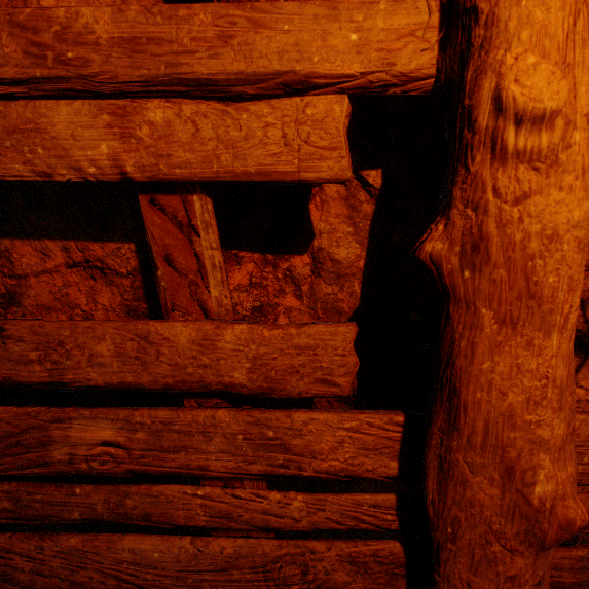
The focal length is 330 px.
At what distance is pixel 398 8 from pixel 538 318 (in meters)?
0.97

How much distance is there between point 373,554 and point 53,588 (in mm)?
1172

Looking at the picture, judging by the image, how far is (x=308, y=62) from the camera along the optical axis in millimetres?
998

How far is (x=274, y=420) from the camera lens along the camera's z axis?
3.69 ft

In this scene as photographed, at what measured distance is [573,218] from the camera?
748 millimetres

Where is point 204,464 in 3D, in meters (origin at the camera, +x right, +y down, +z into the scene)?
(-0.31, 0.59, 1.15)

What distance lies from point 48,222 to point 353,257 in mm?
1369

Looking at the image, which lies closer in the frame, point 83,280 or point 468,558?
point 468,558

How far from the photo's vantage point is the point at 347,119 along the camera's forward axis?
103 cm

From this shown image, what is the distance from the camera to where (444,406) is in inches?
34.9

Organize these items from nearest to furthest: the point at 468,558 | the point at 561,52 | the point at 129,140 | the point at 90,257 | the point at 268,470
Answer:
1. the point at 561,52
2. the point at 468,558
3. the point at 129,140
4. the point at 268,470
5. the point at 90,257

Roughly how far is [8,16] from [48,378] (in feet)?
3.73

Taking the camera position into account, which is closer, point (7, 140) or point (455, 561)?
point (455, 561)

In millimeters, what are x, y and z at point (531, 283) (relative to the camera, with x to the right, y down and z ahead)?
(562, -27, 763)

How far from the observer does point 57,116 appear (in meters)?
1.05

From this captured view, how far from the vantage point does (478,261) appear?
0.80m

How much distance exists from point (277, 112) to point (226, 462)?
3.82 ft

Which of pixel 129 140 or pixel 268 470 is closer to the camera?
pixel 129 140

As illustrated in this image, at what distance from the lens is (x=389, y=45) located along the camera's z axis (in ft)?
3.22

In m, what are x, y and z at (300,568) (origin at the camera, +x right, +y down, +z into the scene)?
(0.02, 0.98, 1.17)

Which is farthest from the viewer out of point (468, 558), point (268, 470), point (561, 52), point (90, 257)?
point (90, 257)

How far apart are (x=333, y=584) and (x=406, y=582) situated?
0.26 metres

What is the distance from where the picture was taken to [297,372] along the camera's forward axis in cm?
109
